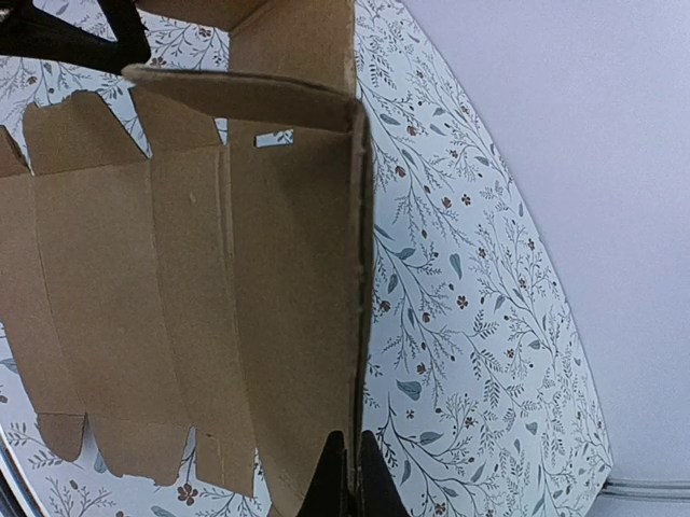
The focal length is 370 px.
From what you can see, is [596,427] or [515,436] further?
[596,427]

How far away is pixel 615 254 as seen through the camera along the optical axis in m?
0.448

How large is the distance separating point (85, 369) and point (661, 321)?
0.675 m

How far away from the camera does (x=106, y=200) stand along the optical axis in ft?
0.547

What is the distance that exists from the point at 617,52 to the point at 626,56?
0.59 inches

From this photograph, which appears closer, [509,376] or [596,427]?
[509,376]

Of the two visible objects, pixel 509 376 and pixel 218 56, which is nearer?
pixel 218 56

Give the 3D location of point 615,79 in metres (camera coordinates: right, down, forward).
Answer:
(0.360, -0.238, 0.362)

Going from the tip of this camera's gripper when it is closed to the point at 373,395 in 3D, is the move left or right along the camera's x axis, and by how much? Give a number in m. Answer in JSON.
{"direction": "right", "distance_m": 0.025}

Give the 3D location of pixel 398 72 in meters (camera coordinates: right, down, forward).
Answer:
(0.076, -0.269, 0.490)

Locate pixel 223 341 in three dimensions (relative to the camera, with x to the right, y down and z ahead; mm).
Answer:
(-68, 48, 193)

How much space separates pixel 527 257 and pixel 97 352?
535mm

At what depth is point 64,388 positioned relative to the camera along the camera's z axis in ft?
0.586

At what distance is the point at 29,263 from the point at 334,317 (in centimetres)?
19.2

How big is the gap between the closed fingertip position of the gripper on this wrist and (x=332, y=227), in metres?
0.061

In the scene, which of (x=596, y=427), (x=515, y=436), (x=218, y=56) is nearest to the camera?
(x=218, y=56)

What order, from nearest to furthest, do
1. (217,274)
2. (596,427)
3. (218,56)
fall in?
1. (217,274)
2. (218,56)
3. (596,427)

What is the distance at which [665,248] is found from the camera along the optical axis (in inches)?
14.89

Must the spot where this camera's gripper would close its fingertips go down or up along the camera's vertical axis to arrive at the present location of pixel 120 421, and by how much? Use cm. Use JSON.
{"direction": "down", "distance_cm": 5.7}

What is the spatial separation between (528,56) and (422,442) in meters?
0.540

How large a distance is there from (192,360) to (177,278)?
0.050 m

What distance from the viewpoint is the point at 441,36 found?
0.548 meters

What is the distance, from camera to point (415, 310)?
38.4 centimetres

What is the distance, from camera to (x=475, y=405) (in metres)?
0.389

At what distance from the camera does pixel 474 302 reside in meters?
0.429

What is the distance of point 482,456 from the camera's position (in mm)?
375

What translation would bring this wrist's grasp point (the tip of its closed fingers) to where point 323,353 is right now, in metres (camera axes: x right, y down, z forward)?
(-0.008, -0.022, 0.019)
